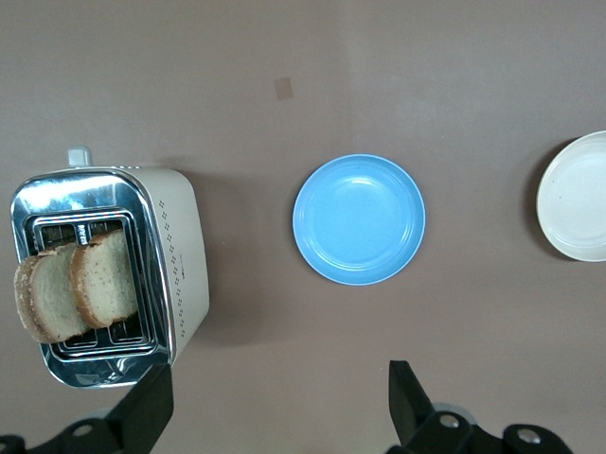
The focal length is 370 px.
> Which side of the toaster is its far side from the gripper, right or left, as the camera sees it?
left
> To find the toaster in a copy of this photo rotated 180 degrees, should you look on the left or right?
right
